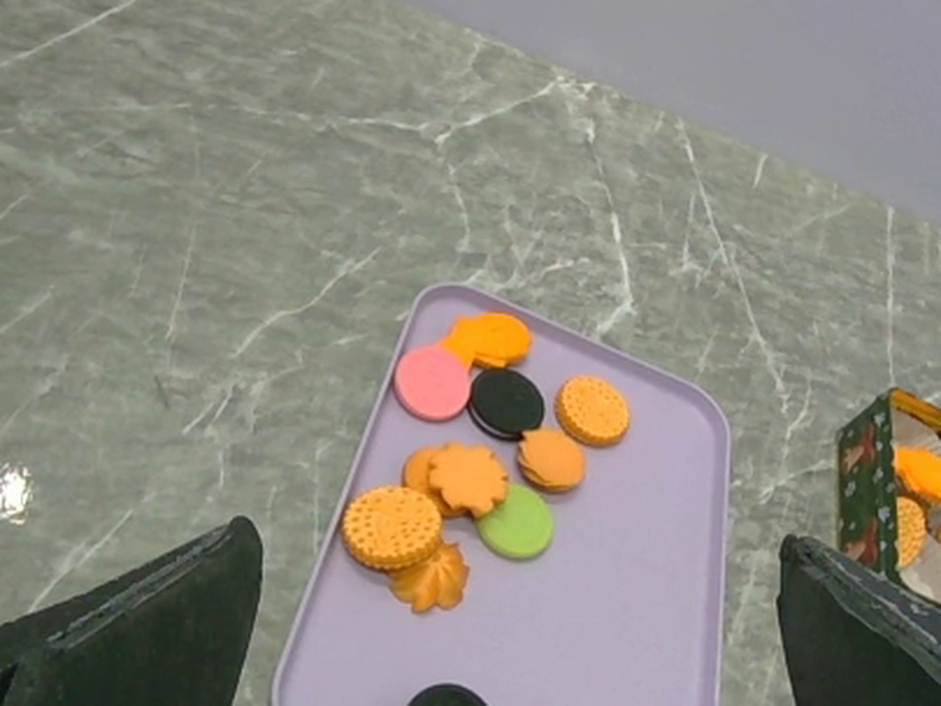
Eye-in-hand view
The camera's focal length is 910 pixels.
If we keep only the pixel columns to the left of the orange cookie near <588, 402>'s center, is the pink cookie near <433, 384>'s center kept? -> yes
Using column numbers that increase to the right, is the column of the pink cookie near <433, 384> the smaller number compared with the orange cookie near <588, 402>? -> yes
